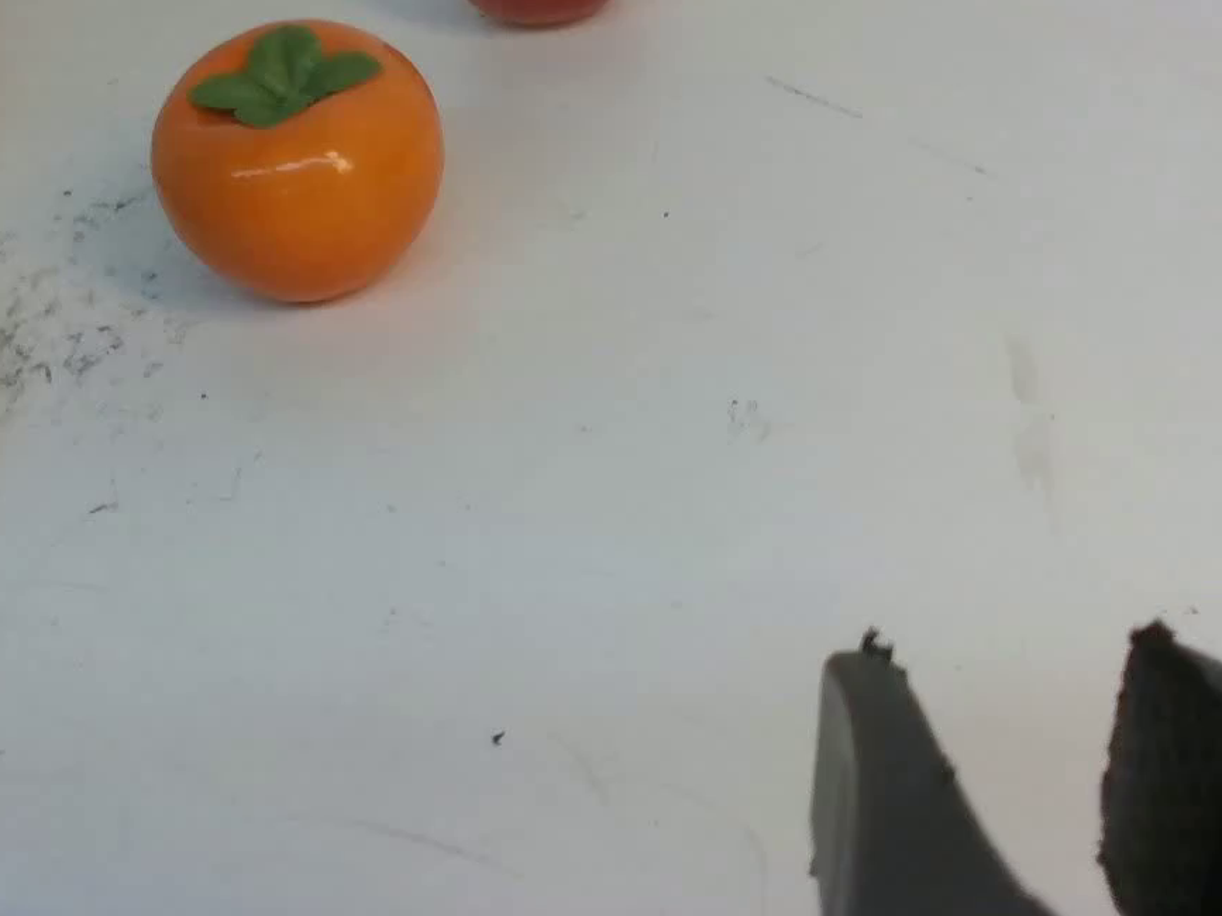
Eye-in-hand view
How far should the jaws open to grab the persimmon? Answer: about 0.083 m
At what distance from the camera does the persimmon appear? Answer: about 0.350 m
